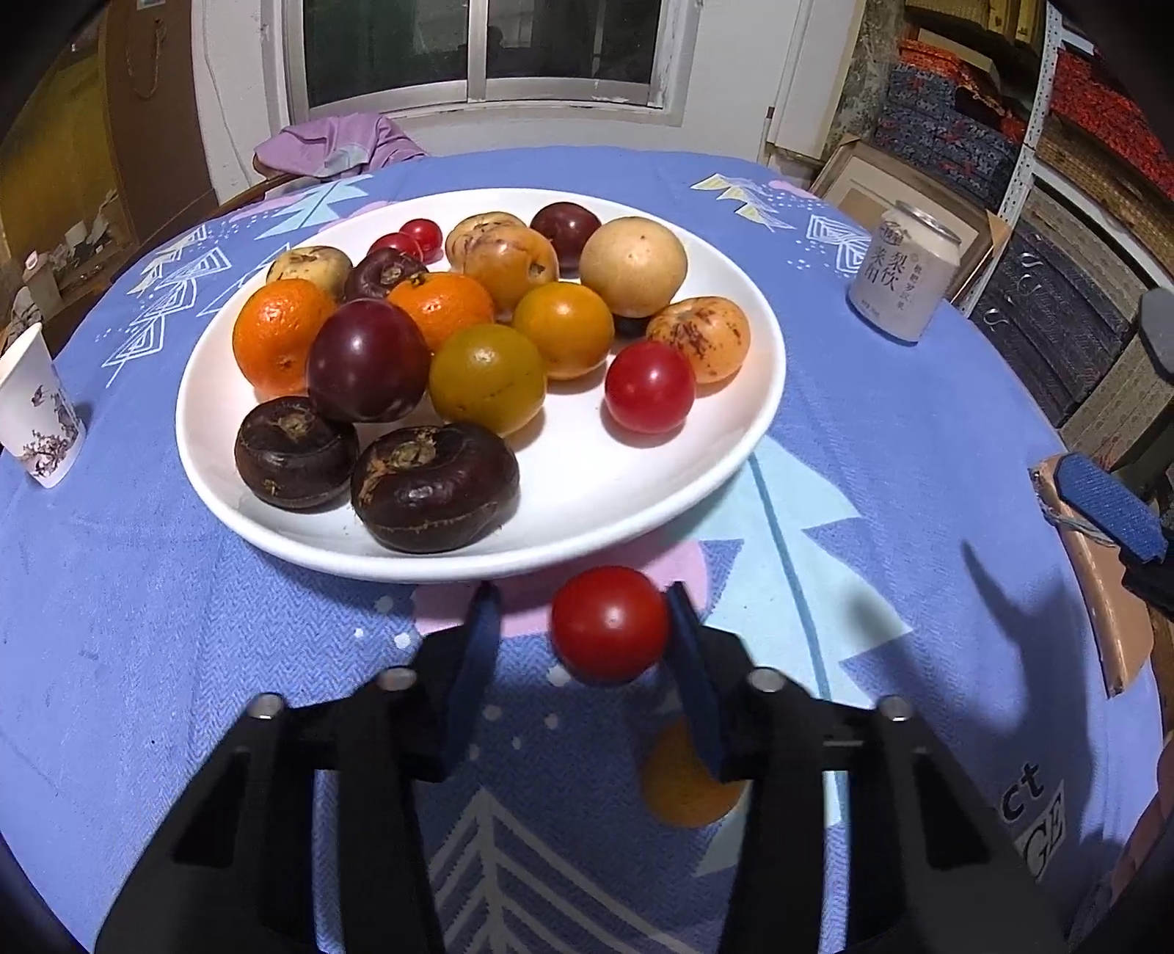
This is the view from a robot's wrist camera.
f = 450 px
For the cherry tomato at (610,635), the width is 3.1 cm.
Going straight from the blue tablecloth at (917,456) to the orange fruit at (683,786) covers 19.5 cm.
The estimated depth of the blue tablecloth at (917,456) from the camera is 18.1 cm.
Taking depth into account, the white plate at (661,507) and the cherry tomato at (610,635) are 3.3 cm apart.
